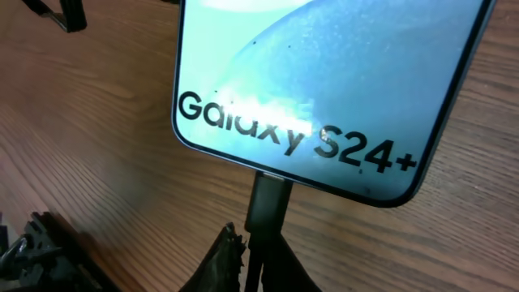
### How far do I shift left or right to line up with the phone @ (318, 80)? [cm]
right: 1.6

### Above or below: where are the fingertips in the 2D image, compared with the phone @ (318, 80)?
below

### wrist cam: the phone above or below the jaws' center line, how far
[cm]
up: 5.8

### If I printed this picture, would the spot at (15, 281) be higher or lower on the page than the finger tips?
lower

